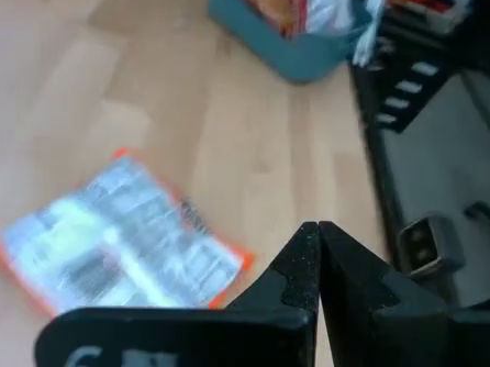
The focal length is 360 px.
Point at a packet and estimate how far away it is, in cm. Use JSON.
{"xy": [109, 247], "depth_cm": 22.0}
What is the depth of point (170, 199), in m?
0.26
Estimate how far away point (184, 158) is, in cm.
32.3
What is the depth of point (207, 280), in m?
0.24
